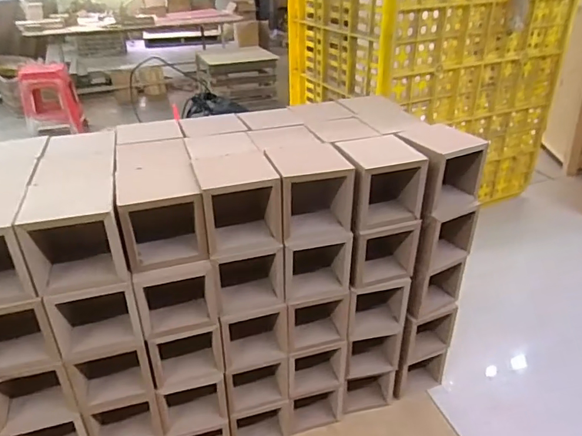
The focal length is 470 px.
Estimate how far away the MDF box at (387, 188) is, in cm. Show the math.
Edge pixels: (379, 136), (396, 224)
True span ≈ 8.2 cm
Span in pixels = √((396 - 379)² + (224 - 136)²) = 90 px
Distance = focal length · true span / span in pixels = 470 · 8.2 / 90 = 42.8 cm
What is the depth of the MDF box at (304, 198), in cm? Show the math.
Edge pixels: (310, 142), (309, 239)
True span ≈ 8.4 cm
Span in pixels = √((310 - 309)² + (239 - 142)²) = 97 px
Distance = focal length · true span / span in pixels = 470 · 8.4 / 97 = 40.7 cm
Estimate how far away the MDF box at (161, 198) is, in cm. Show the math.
Edge pixels: (146, 142), (169, 266)
True span ≈ 10.9 cm
Span in pixels = √((169 - 146)² + (266 - 142)²) = 126 px
Distance = focal length · true span / span in pixels = 470 · 10.9 / 126 = 40.7 cm
